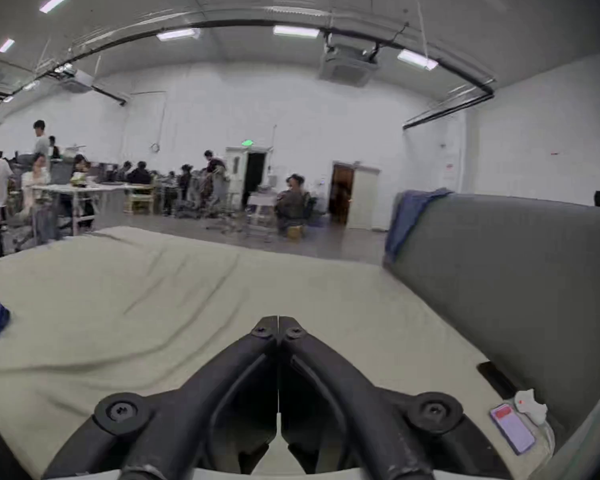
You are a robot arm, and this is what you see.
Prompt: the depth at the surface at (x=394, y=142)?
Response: About 6.89 meters

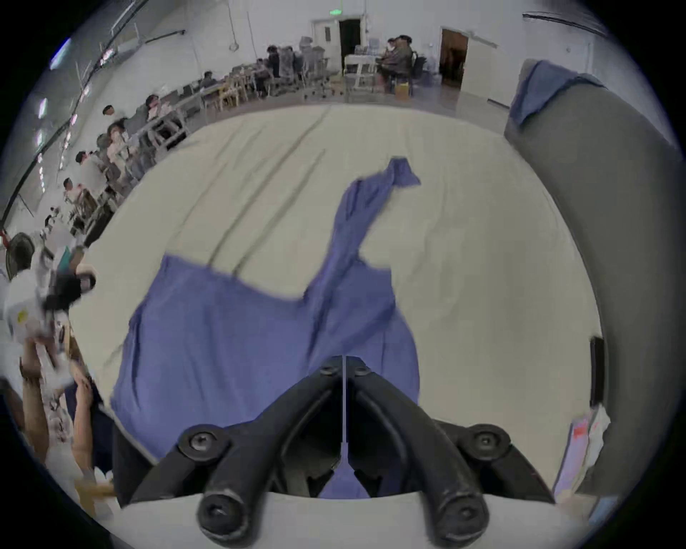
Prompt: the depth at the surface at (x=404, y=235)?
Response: About 0.35 meters

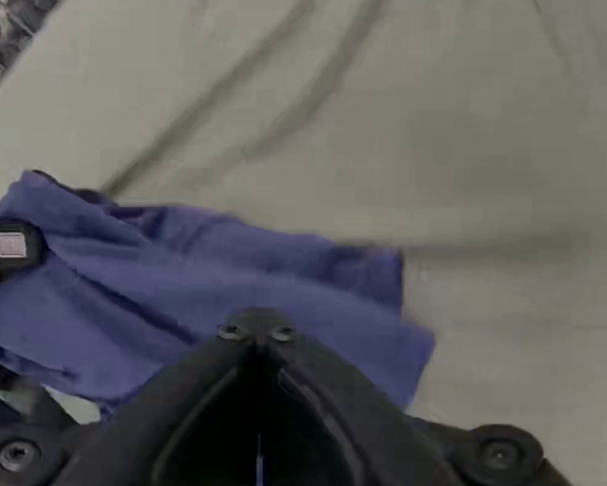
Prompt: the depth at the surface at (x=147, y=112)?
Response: About 0.36 meters

